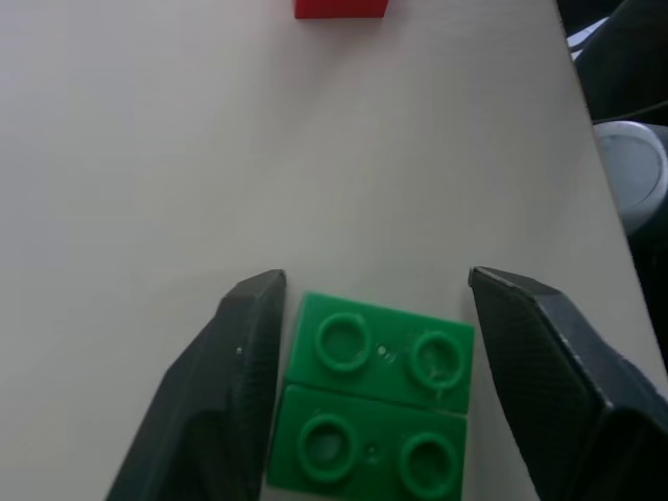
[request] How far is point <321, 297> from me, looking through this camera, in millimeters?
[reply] 89
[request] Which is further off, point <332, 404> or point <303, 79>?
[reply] point <303, 79>
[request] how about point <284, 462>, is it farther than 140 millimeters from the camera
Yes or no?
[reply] No
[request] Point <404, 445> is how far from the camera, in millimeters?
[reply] 78
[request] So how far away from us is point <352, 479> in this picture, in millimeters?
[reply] 76
